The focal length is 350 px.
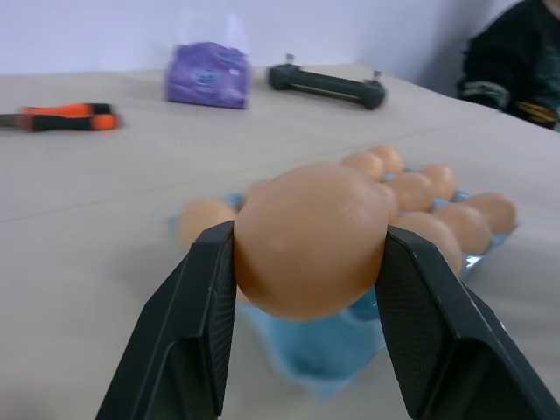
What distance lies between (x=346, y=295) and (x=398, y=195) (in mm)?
182

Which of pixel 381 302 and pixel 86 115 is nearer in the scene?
pixel 381 302

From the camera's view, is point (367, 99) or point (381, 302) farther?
point (367, 99)

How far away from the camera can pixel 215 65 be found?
493 mm

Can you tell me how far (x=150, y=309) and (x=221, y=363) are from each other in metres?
0.02

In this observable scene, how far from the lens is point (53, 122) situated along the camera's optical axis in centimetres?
37.3

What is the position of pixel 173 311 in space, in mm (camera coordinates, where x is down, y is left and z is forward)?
(19, 20, 65)

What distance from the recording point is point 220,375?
70mm

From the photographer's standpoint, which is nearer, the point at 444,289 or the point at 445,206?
the point at 444,289

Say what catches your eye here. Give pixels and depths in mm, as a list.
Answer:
- egg (311, 238): 83 mm

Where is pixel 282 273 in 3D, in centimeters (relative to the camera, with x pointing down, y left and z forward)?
(1.5, -0.1, 8.4)

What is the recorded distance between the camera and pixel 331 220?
0.09 meters

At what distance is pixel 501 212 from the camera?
0.25 meters

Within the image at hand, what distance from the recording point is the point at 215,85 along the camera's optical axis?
1.627 ft

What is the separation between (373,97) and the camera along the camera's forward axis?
58.5cm

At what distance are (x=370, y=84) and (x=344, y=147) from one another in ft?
0.75

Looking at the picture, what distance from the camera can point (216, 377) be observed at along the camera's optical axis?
67 mm

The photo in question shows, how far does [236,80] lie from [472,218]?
1.257 ft
